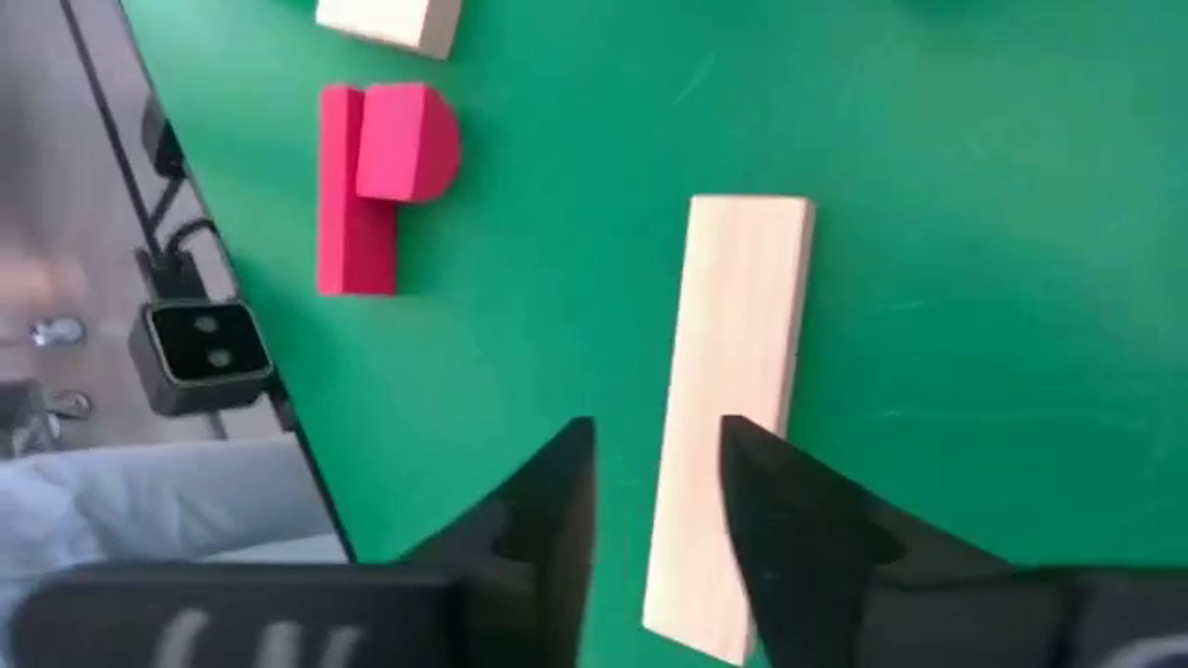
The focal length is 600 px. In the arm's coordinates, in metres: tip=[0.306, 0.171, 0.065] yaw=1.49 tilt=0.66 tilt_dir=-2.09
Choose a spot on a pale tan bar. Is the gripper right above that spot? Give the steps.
Pale tan bar: at (743, 353)
Where the gripper would land: (766, 392)
Offset right in the picture ≈ -0.007 m
Offset up in the picture ≈ 0.009 m
Picture right, in the arm's axes = (cos(yaw), sin(yaw)) = (cos(1.49), sin(1.49)) = (0.081, 0.997)
Picture up, in the arm's axes = (-sin(yaw), cos(yaw)) = (-0.997, 0.081)
Move = offset right × picture right + offset up × picture up = -0.007 × (0.081, 0.997) + 0.009 × (-0.997, 0.081) = (-0.010, -0.006) m
Target = tip + move = (0.306, 0.171) + (-0.010, -0.006) = (0.296, 0.165) m
Distance to move = √((-0.010)² + (-0.006)²) = 0.012 m
Lined up (within 0.02 m)? 0.012 < 0.02, so yes
